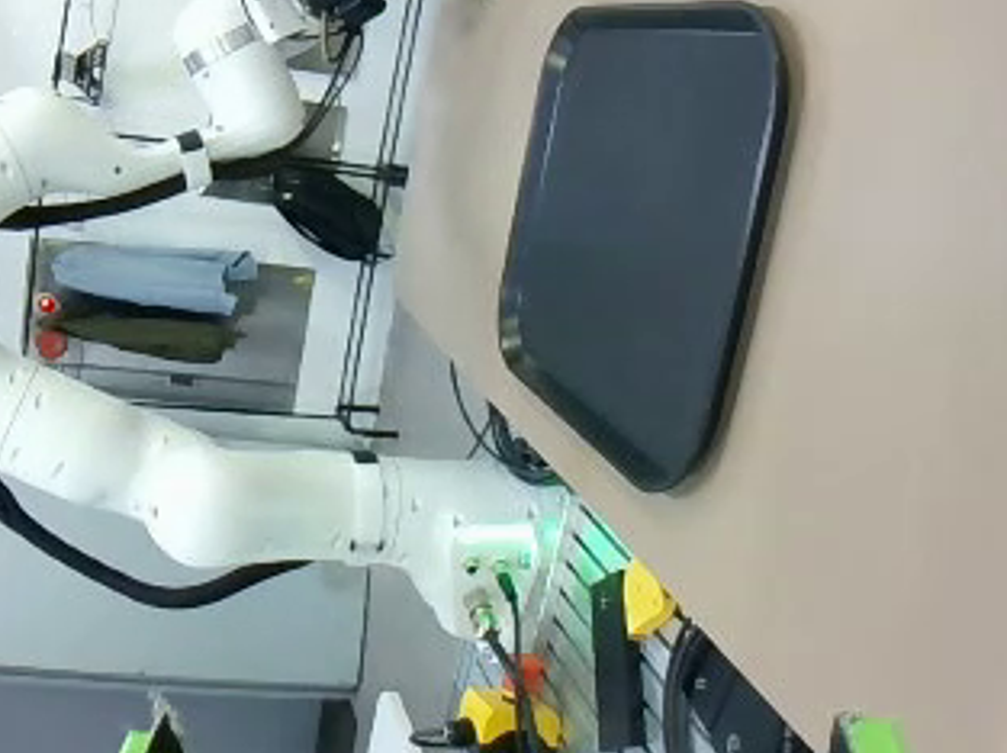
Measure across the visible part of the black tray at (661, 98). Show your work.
Actual span ~ 26.4 cm
Opposite edges: (594, 447), (682, 8)
Span in the image = sqrt((682 - 594)**2 + (447 - 8)**2) = 448 px
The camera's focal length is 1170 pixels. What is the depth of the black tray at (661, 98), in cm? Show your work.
Depth = focal length * actual span / span in the image = 1170 * 26.4 / 448 = 68.9 cm
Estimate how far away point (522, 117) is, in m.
0.91
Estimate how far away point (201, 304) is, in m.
4.12
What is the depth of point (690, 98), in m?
0.63
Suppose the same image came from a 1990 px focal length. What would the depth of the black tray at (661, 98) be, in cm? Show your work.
Depth = focal length * actual span / span in the image = 1990 * 26.4 / 448 = 117.3 cm
